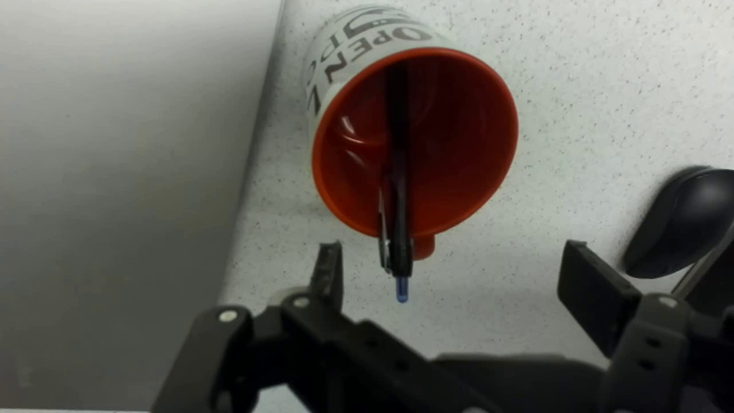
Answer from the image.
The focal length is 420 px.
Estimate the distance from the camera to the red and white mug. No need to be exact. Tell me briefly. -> 22 centimeters.
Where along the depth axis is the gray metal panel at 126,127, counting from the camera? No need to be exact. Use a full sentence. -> The camera is 22 centimeters from the gray metal panel at 126,127.
